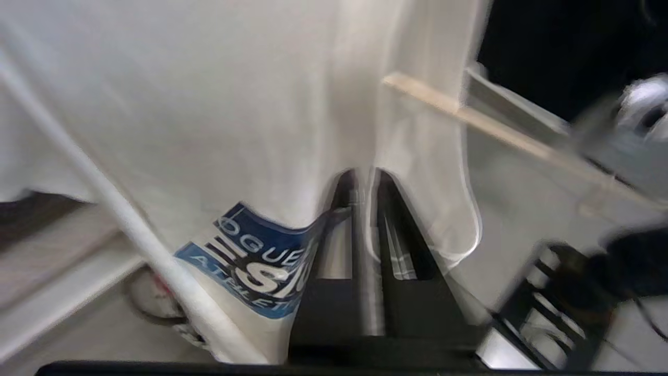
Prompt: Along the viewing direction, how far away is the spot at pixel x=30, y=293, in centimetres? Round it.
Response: 68 cm

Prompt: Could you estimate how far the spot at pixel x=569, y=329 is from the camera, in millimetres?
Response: 538 mm

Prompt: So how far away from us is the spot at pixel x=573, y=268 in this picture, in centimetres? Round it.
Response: 54 cm

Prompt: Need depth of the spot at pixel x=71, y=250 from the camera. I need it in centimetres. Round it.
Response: 70 cm

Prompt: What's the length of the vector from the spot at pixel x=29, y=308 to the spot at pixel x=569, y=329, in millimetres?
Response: 1051 mm

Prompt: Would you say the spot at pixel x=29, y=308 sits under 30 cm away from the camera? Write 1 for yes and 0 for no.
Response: 0

